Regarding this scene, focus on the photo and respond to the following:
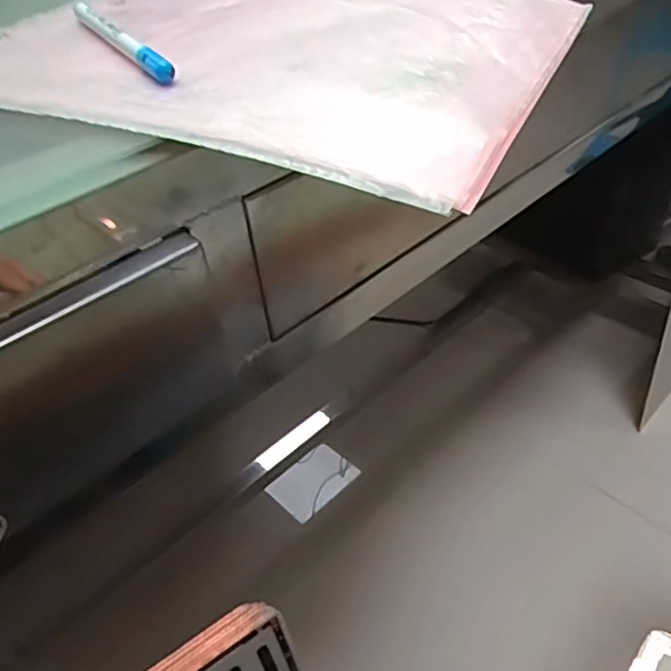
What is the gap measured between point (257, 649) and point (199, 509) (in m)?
0.50

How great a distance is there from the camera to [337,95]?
25.7 centimetres

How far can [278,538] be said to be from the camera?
3.000 ft

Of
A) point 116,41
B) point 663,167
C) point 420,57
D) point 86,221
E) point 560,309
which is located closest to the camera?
point 86,221

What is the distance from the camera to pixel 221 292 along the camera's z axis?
298mm

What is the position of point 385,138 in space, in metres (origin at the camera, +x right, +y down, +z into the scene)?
(0.019, -0.074, 0.234)

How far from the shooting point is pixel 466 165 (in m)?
0.22

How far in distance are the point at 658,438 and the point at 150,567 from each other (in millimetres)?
794

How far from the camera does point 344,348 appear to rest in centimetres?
100.2

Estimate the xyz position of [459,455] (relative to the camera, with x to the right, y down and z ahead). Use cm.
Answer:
(20.2, 19.5, 99.8)

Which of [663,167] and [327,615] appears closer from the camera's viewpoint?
[327,615]

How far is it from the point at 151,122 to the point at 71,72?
75mm

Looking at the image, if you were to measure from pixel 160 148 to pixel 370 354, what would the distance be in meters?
0.81

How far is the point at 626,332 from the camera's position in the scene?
1240 mm

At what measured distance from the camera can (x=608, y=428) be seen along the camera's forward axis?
1.00m

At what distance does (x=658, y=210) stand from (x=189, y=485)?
3.064 ft

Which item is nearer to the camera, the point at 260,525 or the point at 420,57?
the point at 420,57

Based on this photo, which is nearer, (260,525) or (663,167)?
(260,525)

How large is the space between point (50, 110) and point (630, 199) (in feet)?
3.22

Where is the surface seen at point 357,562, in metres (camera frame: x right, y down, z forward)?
(0.033, 0.342, 0.927)

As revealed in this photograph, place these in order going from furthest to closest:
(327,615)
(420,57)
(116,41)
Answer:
(327,615) > (116,41) > (420,57)

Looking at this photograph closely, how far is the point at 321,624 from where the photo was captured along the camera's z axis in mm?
895

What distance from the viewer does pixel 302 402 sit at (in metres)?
0.94
